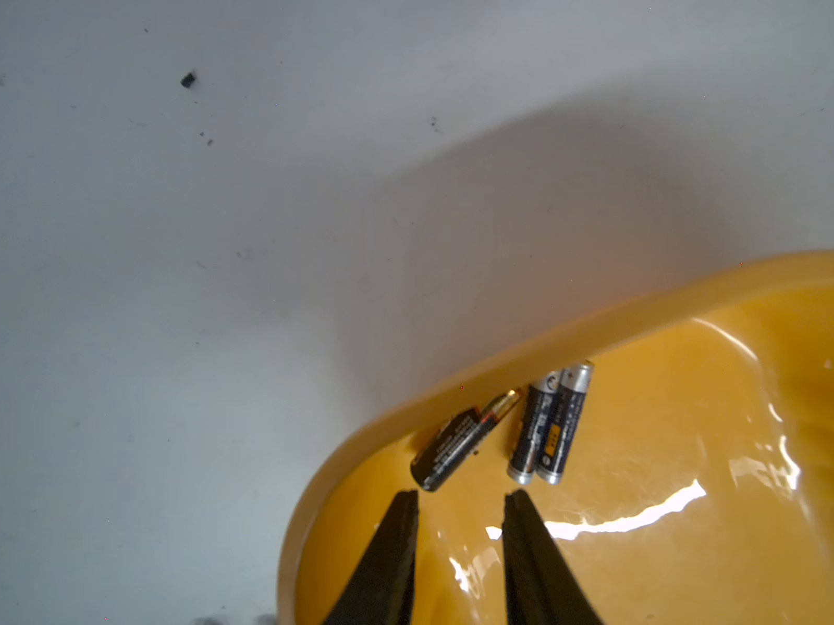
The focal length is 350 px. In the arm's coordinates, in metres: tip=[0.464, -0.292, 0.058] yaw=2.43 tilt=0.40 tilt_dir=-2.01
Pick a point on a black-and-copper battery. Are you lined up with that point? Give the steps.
Black-and-copper battery: at (462, 435)
Going straight down, the gripper lands at: (473, 448)
Offset right in the image ≈ -0.004 m
Offset up in the image ≈ 0.005 m
Image right, in the arm's axes = (cos(yaw), sin(yaw)) = (cos(2.43), sin(2.43)) = (-0.757, 0.653)
Image up, in the arm's axes = (-sin(yaw), cos(yaw)) = (-0.653, -0.757)
Move = offset right × image right + offset up × image up = -0.004 × (-0.757, 0.653) + 0.005 × (-0.653, -0.757) = (0.000, -0.006) m
New position = tip + move = (0.464, -0.292) + (0.000, -0.006) = (0.464, -0.298) m
Length of the move = √(0.000² + (-0.006)²) = 0.006 m
Lined up (within 0.02 m)? 0.006 < 0.02, so yes
